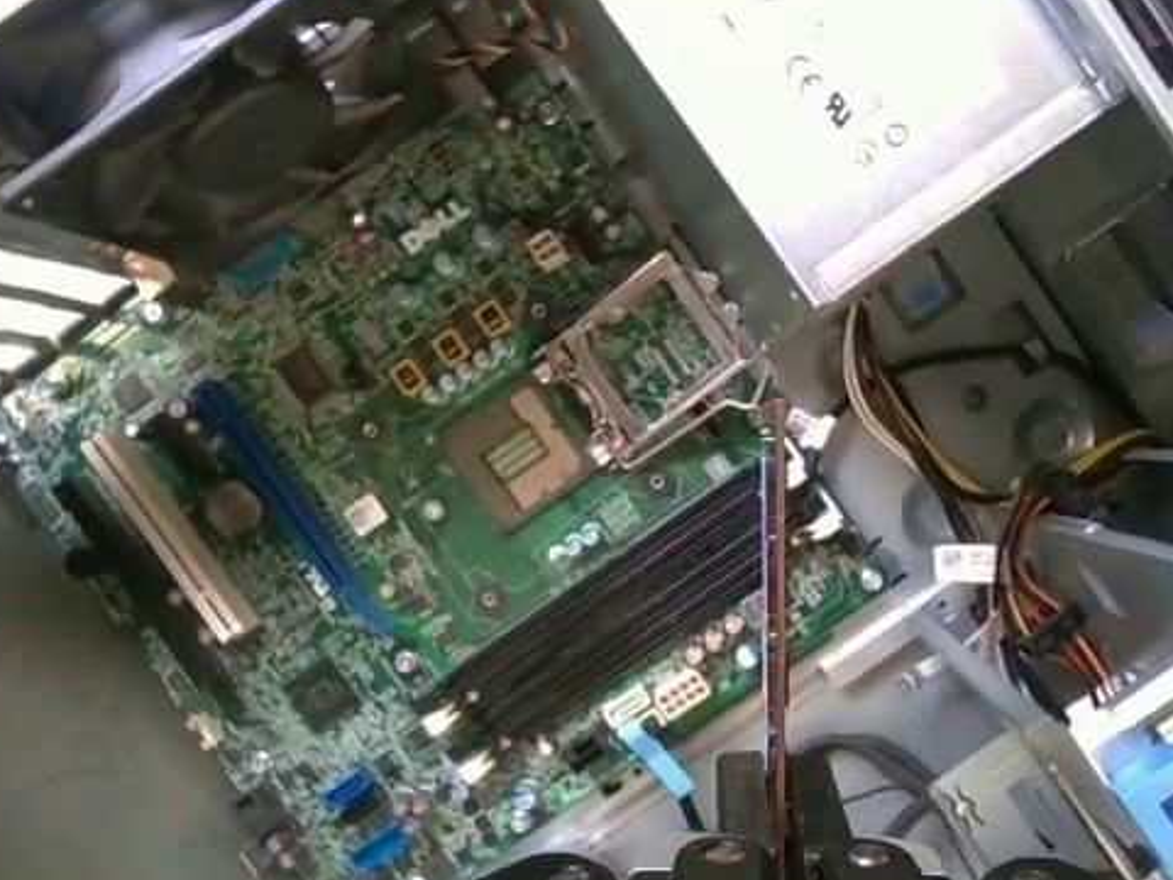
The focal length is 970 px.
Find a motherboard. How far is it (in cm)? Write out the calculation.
Position in the image: (404, 487)
Edges: (164, 682), (733, 321)
Size in the image = sqrt((733 - 164)**2 + (682 - 321)**2) = 674 px
Physical size ~ 24.8 cm
Depth = focal length * physical size / size in the image = 970 * 24.8 / 674 = 35.7 cm
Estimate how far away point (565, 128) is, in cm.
34.4
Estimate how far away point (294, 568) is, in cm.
35.2
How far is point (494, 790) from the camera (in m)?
0.36
